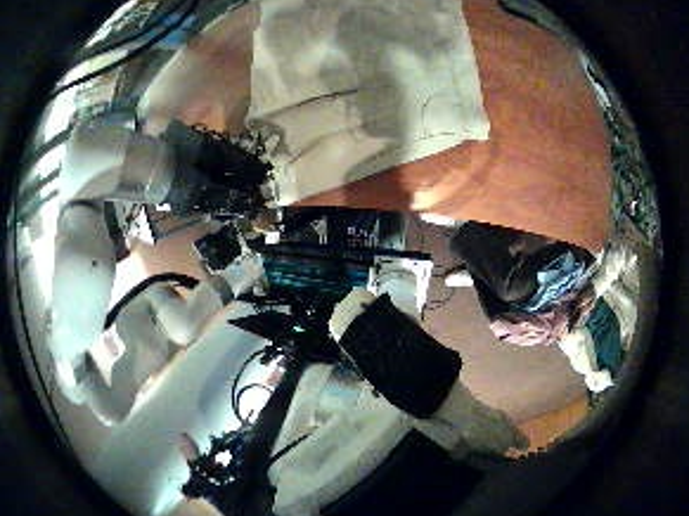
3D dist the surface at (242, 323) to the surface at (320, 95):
565 mm
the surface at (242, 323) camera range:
448 mm
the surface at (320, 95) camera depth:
219 mm
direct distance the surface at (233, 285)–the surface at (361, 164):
430 mm
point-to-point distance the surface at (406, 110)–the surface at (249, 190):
257 mm
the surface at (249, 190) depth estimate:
222 mm
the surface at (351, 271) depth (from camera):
441 mm
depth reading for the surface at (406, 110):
205 mm
